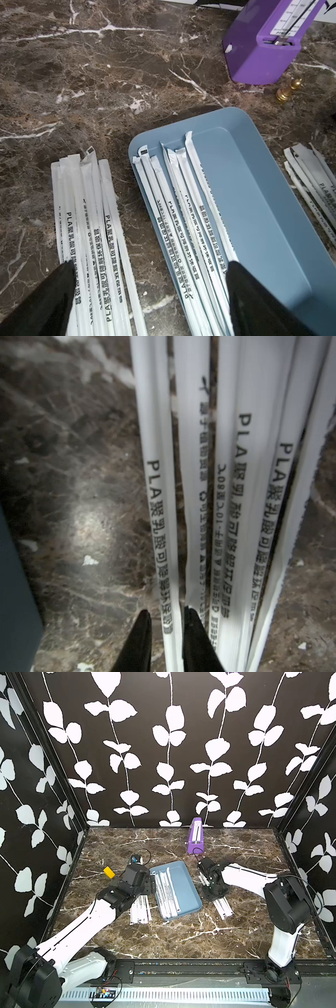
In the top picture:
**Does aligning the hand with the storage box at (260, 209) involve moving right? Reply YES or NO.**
YES

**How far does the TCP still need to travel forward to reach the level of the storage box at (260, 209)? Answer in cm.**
Approximately 15.0 cm

